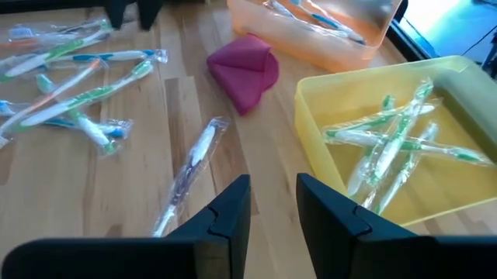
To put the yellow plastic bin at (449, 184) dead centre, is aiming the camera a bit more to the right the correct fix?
Yes
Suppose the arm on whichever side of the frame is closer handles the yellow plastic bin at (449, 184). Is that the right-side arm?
Yes
